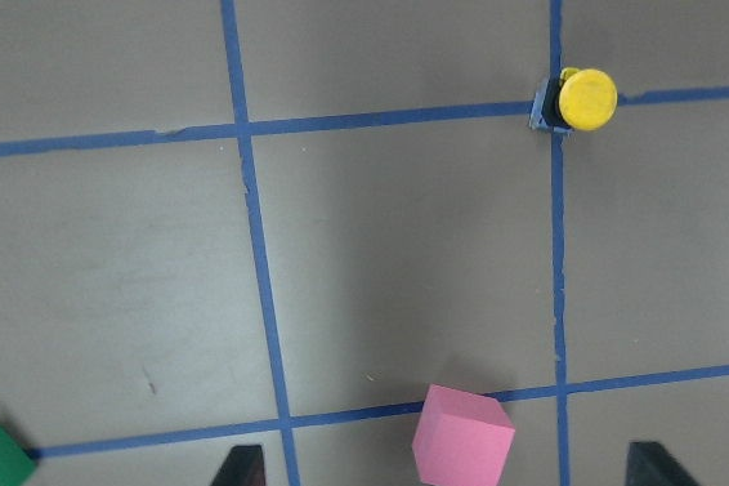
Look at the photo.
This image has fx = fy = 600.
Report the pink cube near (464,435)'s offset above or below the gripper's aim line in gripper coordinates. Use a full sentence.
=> The gripper's vertical error to the pink cube near (464,435), expressed in its own frame, is 11.7 cm down.
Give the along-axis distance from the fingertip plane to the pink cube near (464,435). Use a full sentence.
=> Ignoring sideways offset, the pink cube near (464,435) is ahead of the fingertips along the gripper's pointing direction by 27.8 cm.
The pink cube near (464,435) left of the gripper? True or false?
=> False.
